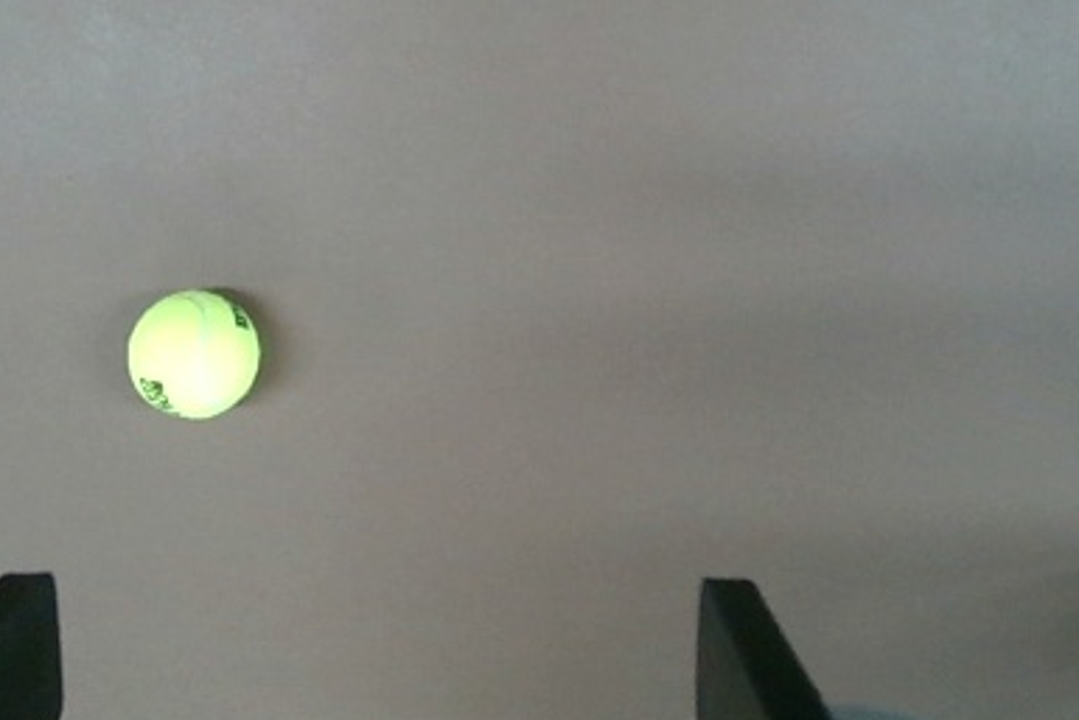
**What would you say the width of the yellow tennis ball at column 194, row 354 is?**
Maybe 2.6 in.

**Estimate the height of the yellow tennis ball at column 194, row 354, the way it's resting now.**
It's 2.3 in tall.

